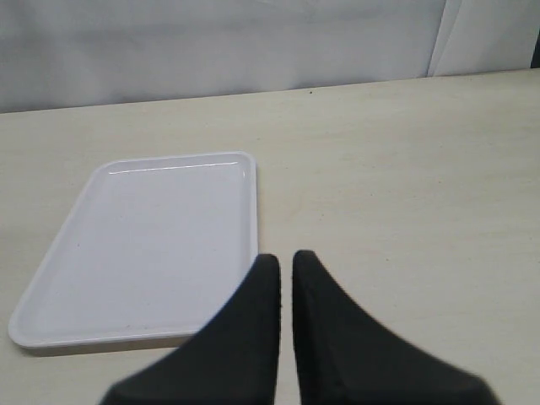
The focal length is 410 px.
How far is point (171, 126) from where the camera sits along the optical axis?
0.645 m

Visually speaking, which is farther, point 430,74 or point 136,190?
point 430,74

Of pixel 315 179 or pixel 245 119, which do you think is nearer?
pixel 315 179

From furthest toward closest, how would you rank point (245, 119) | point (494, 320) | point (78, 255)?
point (245, 119), point (78, 255), point (494, 320)

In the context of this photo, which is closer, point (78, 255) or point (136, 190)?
point (78, 255)

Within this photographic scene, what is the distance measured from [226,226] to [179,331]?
0.433ft

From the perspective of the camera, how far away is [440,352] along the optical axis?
0.992 feet

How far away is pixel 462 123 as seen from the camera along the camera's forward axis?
595 millimetres

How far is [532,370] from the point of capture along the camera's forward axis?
0.287 m

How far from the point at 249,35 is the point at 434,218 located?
0.435 metres

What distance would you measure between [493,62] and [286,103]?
1.218ft

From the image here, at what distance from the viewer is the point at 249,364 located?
61 millimetres

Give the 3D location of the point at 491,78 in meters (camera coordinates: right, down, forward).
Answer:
(0.385, -0.184, 0.729)

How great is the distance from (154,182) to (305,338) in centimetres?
45.0

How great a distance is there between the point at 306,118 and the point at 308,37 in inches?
6.03

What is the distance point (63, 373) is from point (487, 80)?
0.741 meters

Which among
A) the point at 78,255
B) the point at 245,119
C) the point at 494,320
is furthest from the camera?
the point at 245,119

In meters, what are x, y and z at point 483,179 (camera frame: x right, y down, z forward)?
(0.243, -0.006, 0.477)

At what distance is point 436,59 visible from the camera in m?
0.726

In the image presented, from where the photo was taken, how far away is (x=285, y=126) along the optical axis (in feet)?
2.037

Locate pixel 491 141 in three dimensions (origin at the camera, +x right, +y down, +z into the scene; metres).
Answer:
(0.290, -0.057, 0.547)

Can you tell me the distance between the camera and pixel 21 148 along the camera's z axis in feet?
2.005

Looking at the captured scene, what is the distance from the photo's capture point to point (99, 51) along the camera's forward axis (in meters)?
0.689
